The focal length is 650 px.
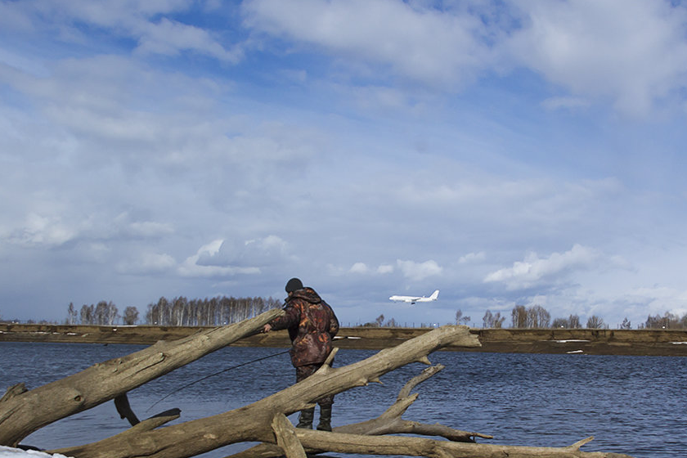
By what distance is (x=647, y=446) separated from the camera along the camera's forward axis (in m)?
13.2

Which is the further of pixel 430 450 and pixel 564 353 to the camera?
pixel 564 353

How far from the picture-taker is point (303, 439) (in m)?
9.53

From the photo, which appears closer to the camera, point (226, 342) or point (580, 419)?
point (226, 342)

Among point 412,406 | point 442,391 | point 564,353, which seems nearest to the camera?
point 412,406

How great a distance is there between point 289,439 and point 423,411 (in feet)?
34.3

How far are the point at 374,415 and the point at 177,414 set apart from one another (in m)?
8.12

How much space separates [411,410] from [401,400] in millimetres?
8042

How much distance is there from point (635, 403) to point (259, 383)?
15906mm

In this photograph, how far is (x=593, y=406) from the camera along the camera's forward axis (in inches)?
803

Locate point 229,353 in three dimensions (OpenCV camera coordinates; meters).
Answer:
(-12.33, 13.68, 71.23)

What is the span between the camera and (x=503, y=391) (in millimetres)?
26028

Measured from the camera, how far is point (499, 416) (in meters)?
17.8

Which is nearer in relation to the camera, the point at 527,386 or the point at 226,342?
the point at 226,342

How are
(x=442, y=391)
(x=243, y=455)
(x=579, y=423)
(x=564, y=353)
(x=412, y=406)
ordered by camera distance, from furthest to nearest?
(x=564, y=353) → (x=442, y=391) → (x=412, y=406) → (x=579, y=423) → (x=243, y=455)

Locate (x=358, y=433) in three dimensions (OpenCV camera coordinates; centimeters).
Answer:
(26, 350, 1092)

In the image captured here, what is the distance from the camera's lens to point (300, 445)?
9.20 m

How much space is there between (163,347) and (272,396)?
1.72 m

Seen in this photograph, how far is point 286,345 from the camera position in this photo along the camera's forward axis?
218 feet

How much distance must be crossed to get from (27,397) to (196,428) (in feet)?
7.31

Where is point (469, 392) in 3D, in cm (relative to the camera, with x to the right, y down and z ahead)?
(511, 662, 2562)

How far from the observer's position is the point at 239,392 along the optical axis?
2437cm

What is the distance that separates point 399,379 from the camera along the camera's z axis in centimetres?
3442
